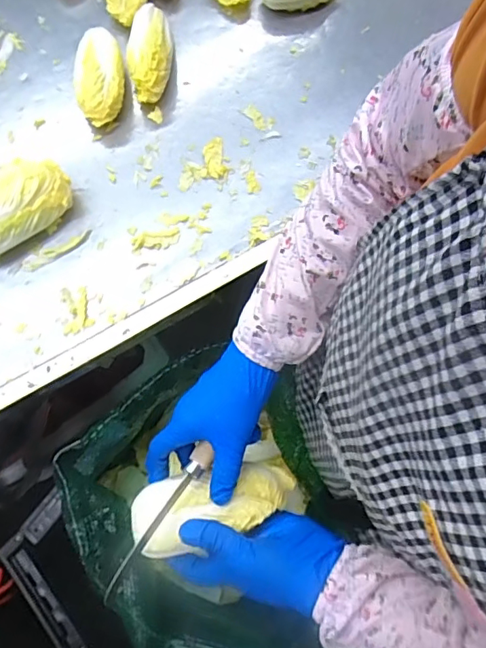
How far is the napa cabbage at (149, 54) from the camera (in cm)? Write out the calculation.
Endpoints: (153, 4), (144, 105)
Real size ≈ 12.4 cm
Size in the image = √((153 - 144)² + (105 - 4)²) = 101 px
Focal length ≈ 500 px
Distance = focal length · real size / size in the image = 500 · 12.4 / 101 = 61.4 cm
